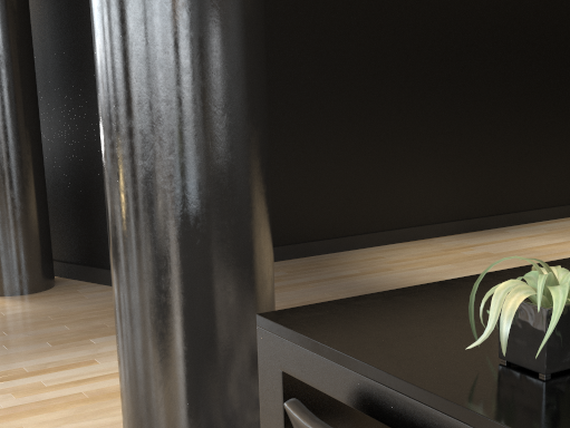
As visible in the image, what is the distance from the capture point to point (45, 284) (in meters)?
7.37

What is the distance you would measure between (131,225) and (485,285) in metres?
1.32

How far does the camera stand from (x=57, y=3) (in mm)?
7349

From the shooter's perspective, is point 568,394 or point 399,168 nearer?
point 568,394

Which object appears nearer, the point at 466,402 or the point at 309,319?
the point at 466,402

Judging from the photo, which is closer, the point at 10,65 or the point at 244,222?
the point at 244,222

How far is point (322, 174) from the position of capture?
27.2 ft

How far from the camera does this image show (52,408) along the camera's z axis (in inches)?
193

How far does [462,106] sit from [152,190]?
5962 millimetres

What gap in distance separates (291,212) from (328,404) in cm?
568

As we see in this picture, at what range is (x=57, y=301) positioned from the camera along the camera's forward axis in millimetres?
7047

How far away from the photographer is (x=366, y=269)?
7770 mm

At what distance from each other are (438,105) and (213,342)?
5.68m

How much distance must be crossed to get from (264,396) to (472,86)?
6.85 m

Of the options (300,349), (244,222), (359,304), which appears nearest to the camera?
(300,349)

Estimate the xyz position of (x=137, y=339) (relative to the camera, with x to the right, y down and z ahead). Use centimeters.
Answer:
(-53, 45, 352)

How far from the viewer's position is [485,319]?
7.88ft

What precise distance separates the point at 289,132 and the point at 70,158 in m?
1.75

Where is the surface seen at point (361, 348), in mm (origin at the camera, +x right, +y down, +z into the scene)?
(174, 303, 2201)

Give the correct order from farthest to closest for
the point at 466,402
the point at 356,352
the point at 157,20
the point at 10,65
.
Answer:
1. the point at 10,65
2. the point at 157,20
3. the point at 356,352
4. the point at 466,402

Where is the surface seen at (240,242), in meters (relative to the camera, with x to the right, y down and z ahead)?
(-0.16, 0.11, 3.59)

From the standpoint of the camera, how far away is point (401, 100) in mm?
8582

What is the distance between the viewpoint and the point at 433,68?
343 inches
